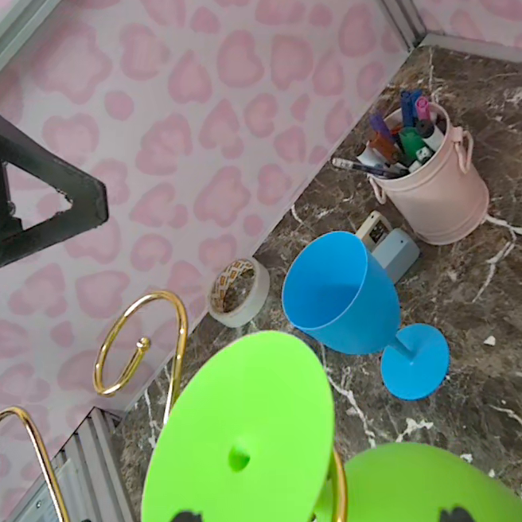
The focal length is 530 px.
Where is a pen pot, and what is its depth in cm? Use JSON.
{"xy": [439, 197], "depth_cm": 53.2}
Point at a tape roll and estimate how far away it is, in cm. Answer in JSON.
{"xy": [237, 317], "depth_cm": 70.2}
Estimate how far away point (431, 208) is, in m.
0.543
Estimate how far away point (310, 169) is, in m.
0.855
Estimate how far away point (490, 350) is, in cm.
49.7
